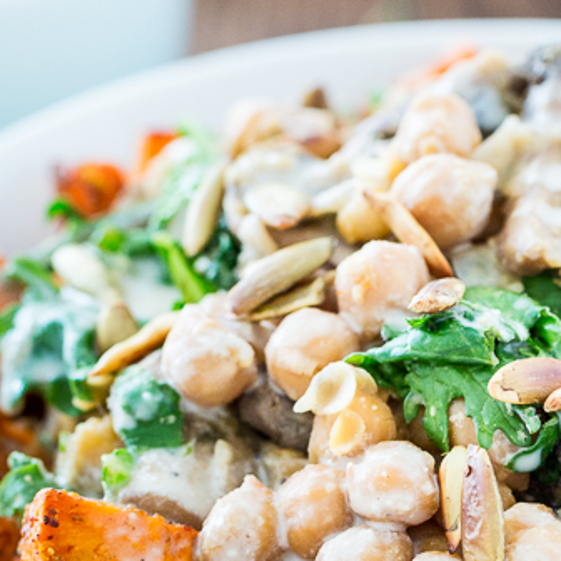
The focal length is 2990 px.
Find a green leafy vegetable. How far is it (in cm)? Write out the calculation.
Location: (466, 364)
Endpoints: (371, 378), (553, 348)
Size in pixels = √((553 − 371)² + (378 − 348)²) = 184 px
True size ≈ 2.2 cm
Distance = focal length × true size ÷ size in pixels = 2990 × 2.2 ÷ 184 = 35.8 cm
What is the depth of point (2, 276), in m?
0.397
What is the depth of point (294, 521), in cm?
34.9
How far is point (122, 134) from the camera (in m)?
0.425
